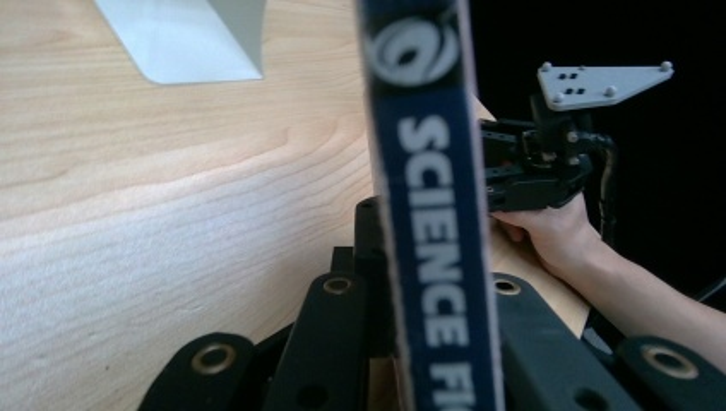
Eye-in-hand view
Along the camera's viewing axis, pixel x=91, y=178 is 177 millimetres out.
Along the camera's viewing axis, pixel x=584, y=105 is 231 millimetres out.
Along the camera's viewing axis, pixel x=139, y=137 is 203 millimetres out.
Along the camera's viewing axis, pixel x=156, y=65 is 237 millimetres out.
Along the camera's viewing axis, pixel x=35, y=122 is 177 millimetres out.
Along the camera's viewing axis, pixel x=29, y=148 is 170 millimetres out.
